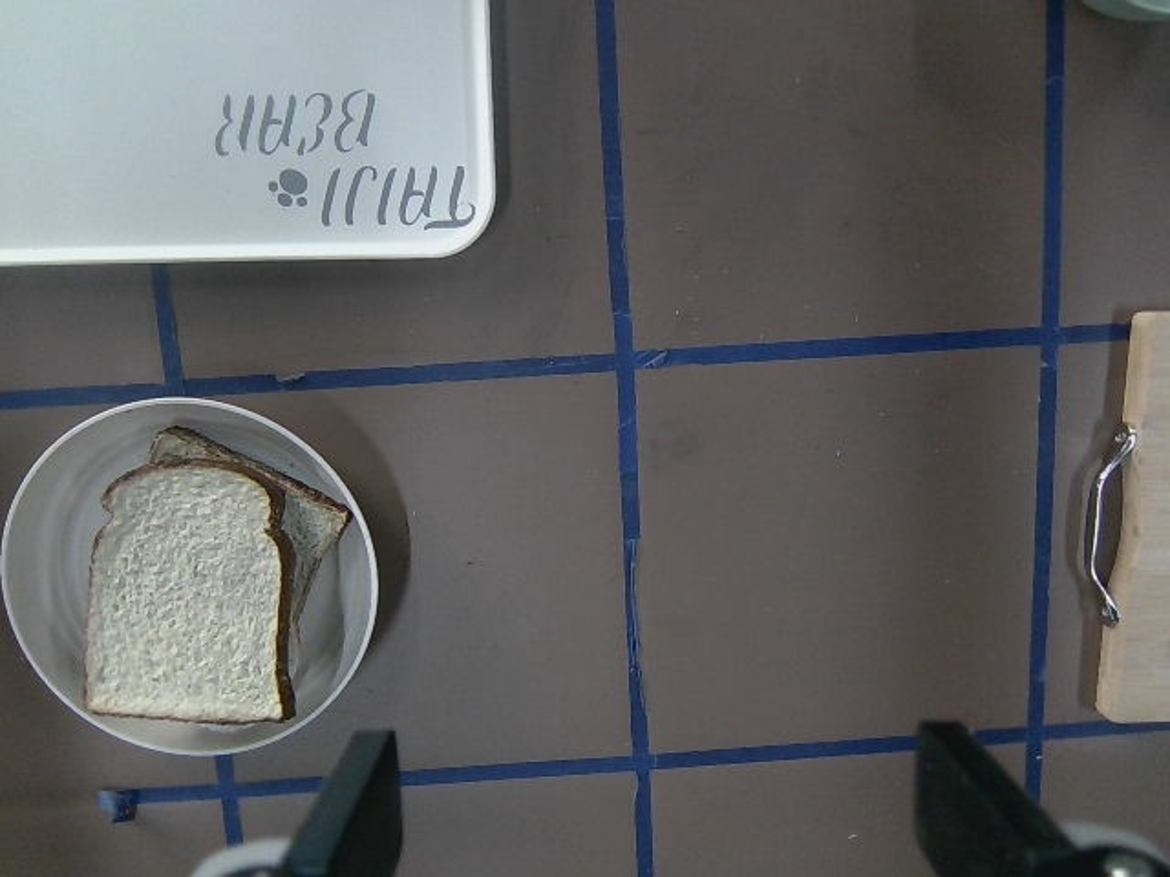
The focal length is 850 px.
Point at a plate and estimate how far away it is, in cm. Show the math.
Pixel: (55, 521)
Endpoints: (189, 399), (189, 753)
Apparent size = 753 - 399 = 354 px
True size ~ 19.6 cm
Depth = focal length * true size / apparent size = 850 * 19.6 / 354 = 47.1 cm
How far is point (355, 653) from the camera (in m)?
0.459
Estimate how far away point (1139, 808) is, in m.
0.519
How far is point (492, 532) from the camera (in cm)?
47.8
